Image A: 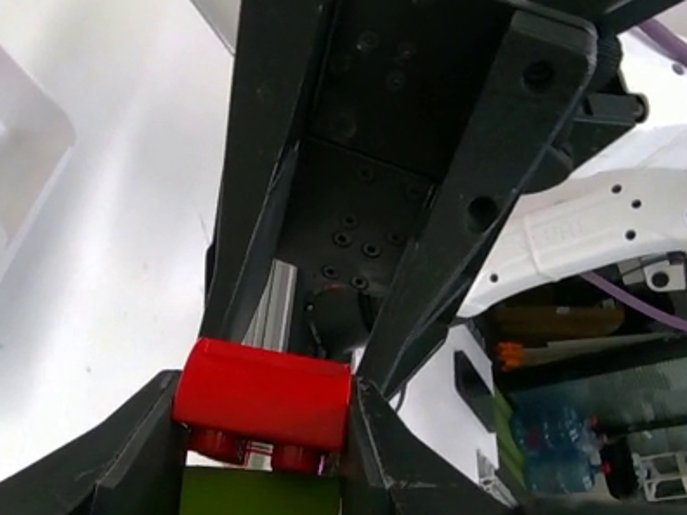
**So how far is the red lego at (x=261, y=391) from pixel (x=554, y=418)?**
Best guess: 4.811 meters.

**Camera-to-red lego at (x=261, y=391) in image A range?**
Depth: 0.124 meters.

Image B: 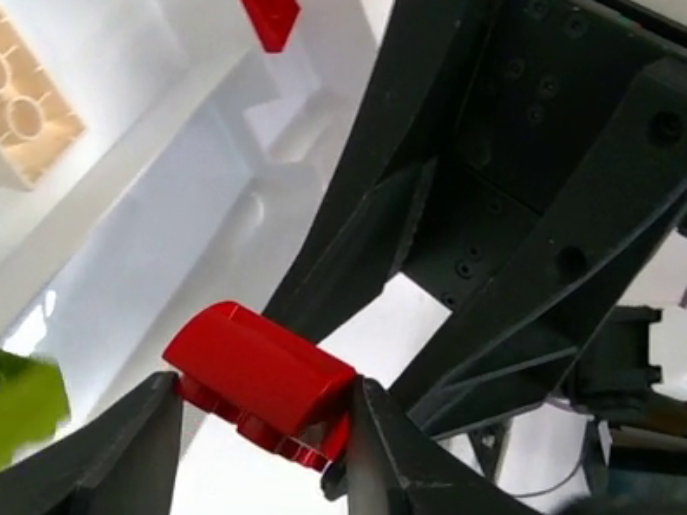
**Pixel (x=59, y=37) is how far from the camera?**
Its depth is about 0.238 meters.

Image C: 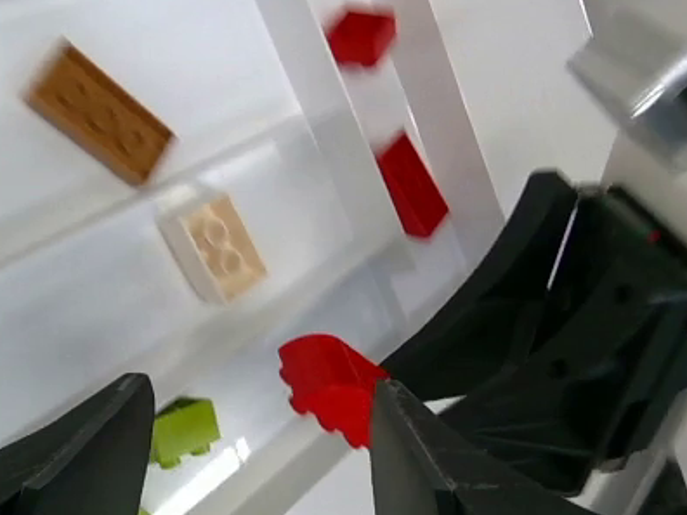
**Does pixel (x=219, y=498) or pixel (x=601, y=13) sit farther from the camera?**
Pixel (x=601, y=13) lies farther out.

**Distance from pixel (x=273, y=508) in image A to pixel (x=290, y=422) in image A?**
I get 0.016 meters.

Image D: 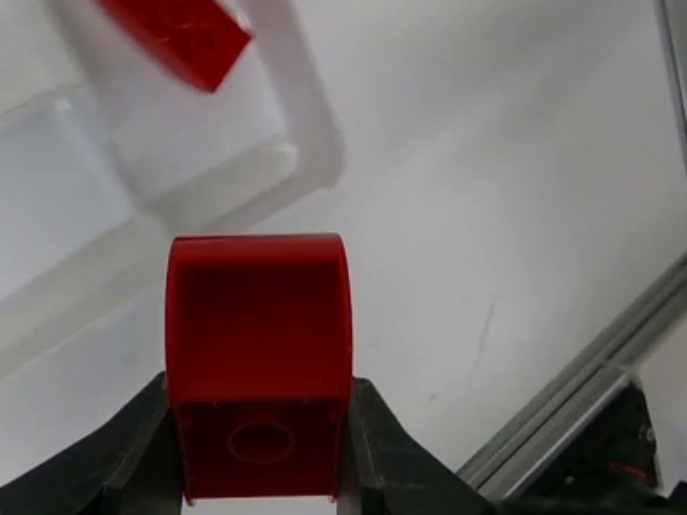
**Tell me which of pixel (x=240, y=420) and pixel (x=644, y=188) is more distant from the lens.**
Pixel (x=644, y=188) is further away.

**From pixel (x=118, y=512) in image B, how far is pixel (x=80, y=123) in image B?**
Estimated: 0.152 meters.

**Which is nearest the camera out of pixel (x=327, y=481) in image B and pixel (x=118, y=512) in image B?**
Looks like pixel (x=118, y=512) in image B.

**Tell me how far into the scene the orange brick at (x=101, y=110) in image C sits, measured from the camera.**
Around 0.303 meters.

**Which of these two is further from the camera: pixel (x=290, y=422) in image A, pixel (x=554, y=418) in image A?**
Pixel (x=554, y=418) in image A is the more distant one.

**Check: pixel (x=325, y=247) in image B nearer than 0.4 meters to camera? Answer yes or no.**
yes

